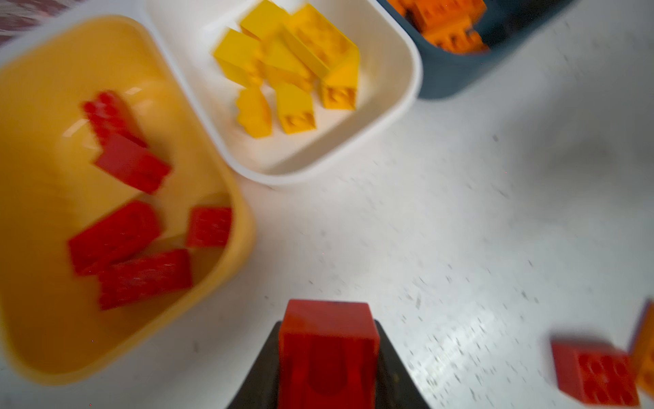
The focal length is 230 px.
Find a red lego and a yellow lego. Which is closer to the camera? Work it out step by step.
Red lego: pixel (328, 333), depth: about 7.0 cm
Yellow lego: pixel (239, 53), depth: about 21.6 cm
Comparison: 7.0 < 21.6
Answer: red lego
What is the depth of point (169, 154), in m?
0.229
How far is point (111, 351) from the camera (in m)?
0.131
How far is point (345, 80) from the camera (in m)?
0.204
